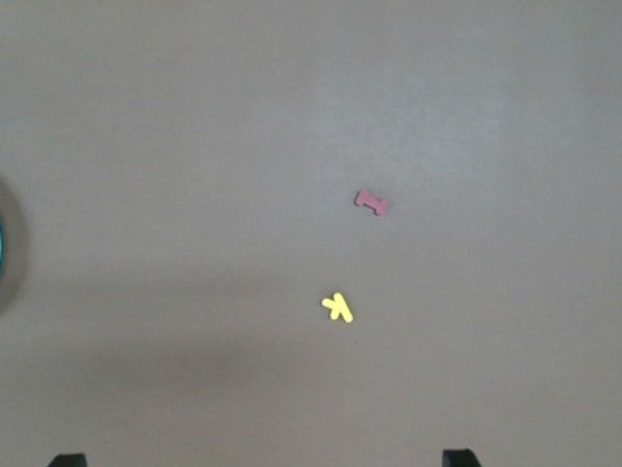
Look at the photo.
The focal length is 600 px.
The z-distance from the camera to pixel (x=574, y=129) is 59.7 cm.
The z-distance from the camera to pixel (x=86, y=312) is 60.4 cm.
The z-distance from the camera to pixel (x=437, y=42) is 58.8 cm.
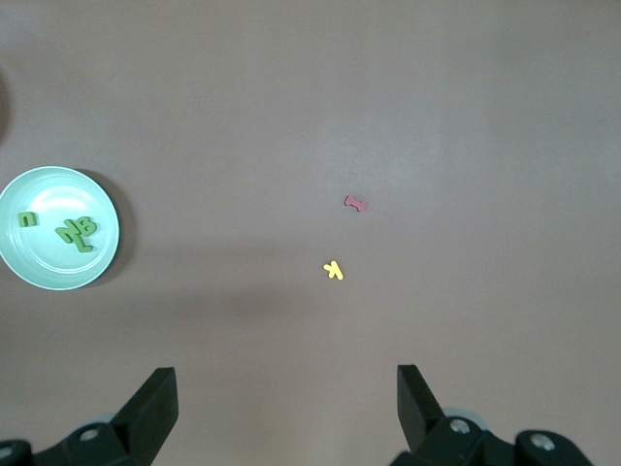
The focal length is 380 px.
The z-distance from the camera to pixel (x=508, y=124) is 57.1 cm.
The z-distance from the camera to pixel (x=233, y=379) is 61.7 cm.
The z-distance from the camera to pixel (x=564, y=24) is 55.5 cm.
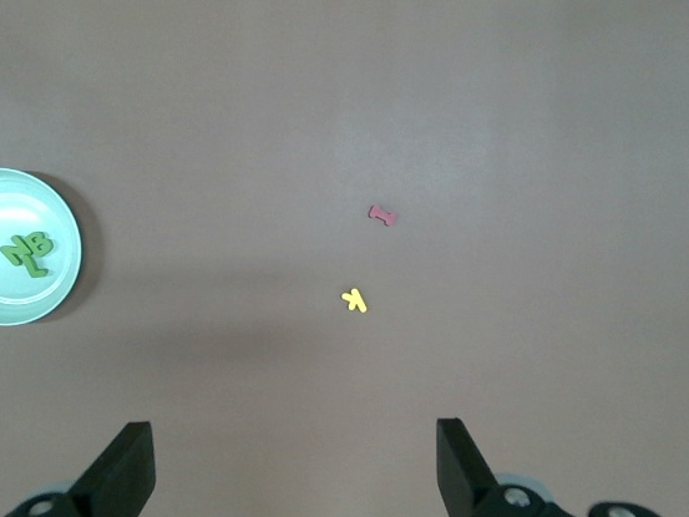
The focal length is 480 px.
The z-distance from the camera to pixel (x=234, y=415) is 61.3 cm.
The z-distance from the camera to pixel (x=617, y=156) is 59.0 cm.
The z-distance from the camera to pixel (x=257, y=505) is 63.1 cm.
